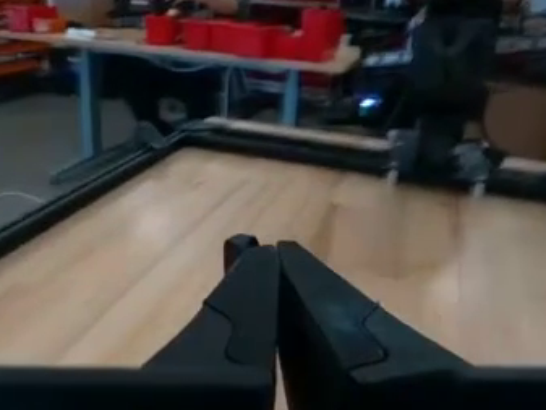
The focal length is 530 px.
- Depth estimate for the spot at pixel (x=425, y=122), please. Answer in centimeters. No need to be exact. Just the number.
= 71
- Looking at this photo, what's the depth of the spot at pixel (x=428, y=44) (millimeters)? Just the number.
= 525
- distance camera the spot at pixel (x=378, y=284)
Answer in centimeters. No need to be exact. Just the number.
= 48
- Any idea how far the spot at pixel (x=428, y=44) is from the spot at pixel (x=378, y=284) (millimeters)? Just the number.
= 243
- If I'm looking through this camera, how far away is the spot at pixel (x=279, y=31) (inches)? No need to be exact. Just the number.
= 86
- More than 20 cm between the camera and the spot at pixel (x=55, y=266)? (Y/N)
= Y
